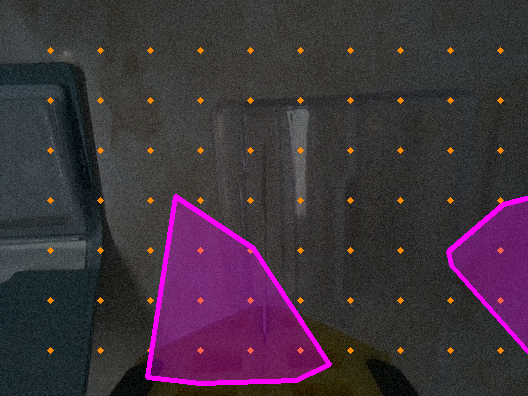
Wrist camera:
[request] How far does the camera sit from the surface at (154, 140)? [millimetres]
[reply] That's 155mm.
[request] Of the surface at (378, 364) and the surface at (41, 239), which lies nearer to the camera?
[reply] The surface at (378, 364) is in front.
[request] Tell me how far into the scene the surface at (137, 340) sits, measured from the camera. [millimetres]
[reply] 185mm from the camera.
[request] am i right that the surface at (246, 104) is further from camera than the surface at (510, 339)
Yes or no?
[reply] no
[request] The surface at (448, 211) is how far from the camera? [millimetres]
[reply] It's about 162mm away.
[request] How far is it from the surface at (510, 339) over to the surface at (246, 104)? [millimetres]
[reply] About 194mm.
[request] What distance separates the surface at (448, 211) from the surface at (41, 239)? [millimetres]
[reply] Approximately 205mm.
